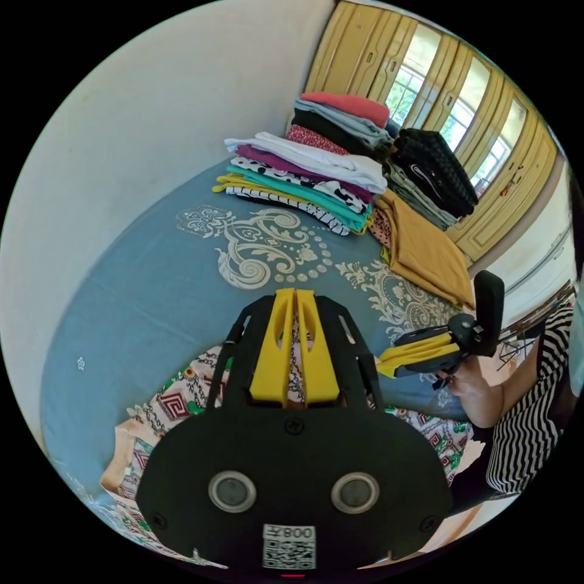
Depth of the point at column 427, row 321 from the viewer, in centimetres? Return JSON. Answer: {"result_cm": 33.5}
Q: distance between the point at column 264, row 292 and the point at column 221, row 166, in centimetres? Return JSON. Answer: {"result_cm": 50.3}
Between the point at column 401, row 190 and the point at column 427, row 321, how far is it, in centimetres? Return JSON. Answer: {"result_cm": 53.7}
How far does the camera sit from the point at column 221, row 166, in centimetres? Return JSON. Answer: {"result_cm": 44.8}
Where along the depth axis is the point at column 174, row 263, counting from the camera, in centimetres? Return JSON. Answer: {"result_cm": 26.3}
Farther one, the point at column 239, row 360 or the point at column 177, row 238? Return JSON. Answer: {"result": "point at column 177, row 238"}
